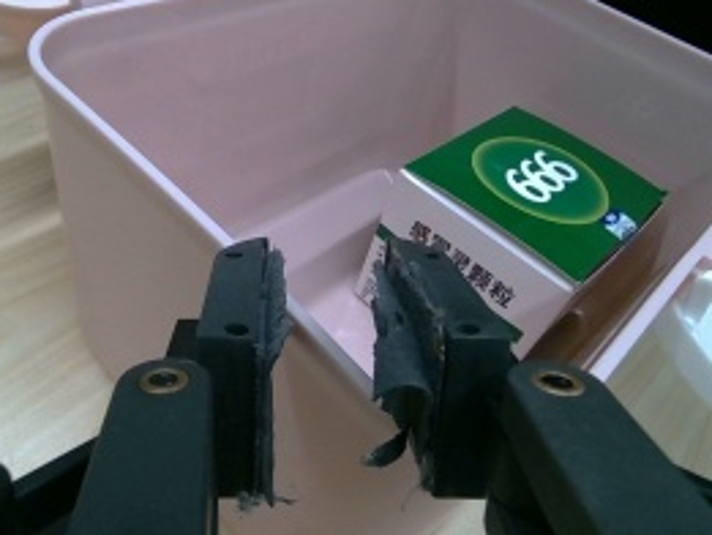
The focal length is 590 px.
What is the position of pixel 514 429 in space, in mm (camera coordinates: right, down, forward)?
(18, 19, 71)

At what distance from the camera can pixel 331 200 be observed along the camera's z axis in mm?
317

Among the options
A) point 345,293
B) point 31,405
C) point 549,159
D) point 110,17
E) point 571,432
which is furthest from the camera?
point 345,293

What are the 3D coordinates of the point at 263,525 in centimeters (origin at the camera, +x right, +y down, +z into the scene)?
(-2.7, 7.5, 17.0)

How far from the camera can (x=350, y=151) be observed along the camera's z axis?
1.017ft

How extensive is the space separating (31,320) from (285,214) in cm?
12.9

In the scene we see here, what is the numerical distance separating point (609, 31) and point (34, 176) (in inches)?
10.71

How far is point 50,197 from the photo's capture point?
0.908ft

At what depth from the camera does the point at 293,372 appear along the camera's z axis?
9.7 cm

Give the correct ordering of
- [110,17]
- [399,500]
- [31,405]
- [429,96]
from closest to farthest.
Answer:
[399,500]
[110,17]
[31,405]
[429,96]

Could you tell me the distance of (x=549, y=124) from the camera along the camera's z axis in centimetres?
27.1

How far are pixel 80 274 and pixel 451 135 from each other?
8.19 inches

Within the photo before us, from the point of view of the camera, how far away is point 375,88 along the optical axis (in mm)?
292

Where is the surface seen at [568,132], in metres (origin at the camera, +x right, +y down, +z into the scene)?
(0.094, -0.061, 0.280)

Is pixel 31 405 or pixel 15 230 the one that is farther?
pixel 15 230

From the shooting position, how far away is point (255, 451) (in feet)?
0.25

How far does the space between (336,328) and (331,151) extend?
0.299ft

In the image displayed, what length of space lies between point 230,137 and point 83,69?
0.08 m

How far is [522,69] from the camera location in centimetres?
28.2

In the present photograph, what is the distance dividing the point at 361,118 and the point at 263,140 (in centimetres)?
6.7

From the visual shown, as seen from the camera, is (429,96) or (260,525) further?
(429,96)

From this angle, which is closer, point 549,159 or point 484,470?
point 484,470

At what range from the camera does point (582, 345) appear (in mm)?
254
